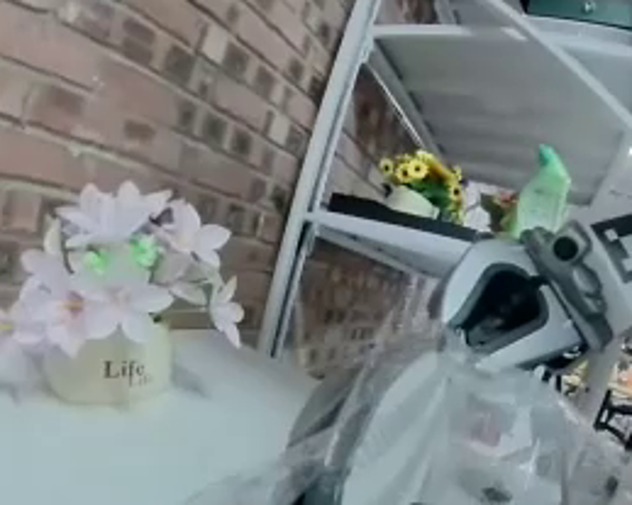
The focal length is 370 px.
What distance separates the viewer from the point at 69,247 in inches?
9.68

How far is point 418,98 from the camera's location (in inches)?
39.24

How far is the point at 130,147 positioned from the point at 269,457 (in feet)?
1.390

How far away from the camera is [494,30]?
0.623m

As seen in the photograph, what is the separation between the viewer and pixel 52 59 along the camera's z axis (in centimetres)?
36.2

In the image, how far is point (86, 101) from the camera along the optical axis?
0.410 meters

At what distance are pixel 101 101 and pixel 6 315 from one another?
308 mm

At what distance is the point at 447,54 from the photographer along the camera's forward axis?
0.738 meters

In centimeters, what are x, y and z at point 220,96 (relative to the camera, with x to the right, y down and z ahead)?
(-15.0, -25.0, 57.3)

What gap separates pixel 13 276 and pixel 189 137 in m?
0.307

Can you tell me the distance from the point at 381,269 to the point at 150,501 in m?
1.107

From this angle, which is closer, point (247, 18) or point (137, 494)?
point (137, 494)

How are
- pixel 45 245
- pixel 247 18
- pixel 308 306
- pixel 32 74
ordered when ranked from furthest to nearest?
pixel 308 306 → pixel 247 18 → pixel 32 74 → pixel 45 245

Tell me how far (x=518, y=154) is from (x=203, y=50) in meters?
0.963

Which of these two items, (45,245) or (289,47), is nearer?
(45,245)

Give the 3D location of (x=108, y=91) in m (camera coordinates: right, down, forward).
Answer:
(-0.258, -0.209, 0.429)

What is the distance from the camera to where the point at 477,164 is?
1.289 metres

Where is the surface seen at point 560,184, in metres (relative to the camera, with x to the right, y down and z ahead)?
(0.434, -0.138, 0.592)

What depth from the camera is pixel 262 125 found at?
663mm

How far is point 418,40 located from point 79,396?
839 millimetres

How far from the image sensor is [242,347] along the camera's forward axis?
59.0cm

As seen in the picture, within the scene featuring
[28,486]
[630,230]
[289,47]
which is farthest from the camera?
[289,47]

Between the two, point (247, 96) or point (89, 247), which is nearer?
point (89, 247)
